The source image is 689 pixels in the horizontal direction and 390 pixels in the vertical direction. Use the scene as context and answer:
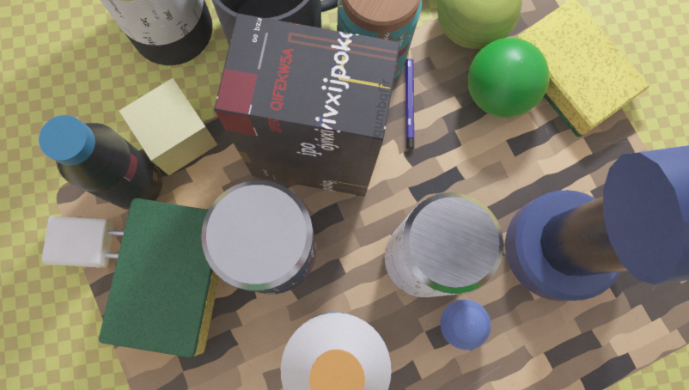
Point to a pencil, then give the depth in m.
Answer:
(410, 101), 0.491 m

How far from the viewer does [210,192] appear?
1.564ft

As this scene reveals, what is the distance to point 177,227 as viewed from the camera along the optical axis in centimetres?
43.2

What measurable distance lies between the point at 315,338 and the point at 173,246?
0.528ft

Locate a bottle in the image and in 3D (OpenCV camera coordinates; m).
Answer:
(100,161), at (-0.166, -0.023, 0.369)

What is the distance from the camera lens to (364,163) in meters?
0.373

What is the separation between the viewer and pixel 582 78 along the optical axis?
0.476m

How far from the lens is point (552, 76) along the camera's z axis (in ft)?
1.560

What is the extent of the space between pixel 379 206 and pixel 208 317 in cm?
17.1

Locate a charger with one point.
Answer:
(79, 241)

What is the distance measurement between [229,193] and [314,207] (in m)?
0.123

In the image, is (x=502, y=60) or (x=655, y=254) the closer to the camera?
(x=655, y=254)

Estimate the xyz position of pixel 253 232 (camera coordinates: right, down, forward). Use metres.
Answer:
(-0.060, 0.025, 0.360)

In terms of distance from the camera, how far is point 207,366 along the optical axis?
44.7 centimetres

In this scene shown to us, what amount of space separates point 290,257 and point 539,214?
214 mm

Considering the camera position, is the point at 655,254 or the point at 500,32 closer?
the point at 655,254

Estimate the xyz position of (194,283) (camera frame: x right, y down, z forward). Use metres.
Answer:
(-0.117, 0.069, 0.424)

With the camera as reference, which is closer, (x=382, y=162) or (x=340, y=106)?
(x=340, y=106)

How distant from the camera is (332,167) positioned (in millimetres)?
398

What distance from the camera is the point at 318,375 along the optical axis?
293 millimetres
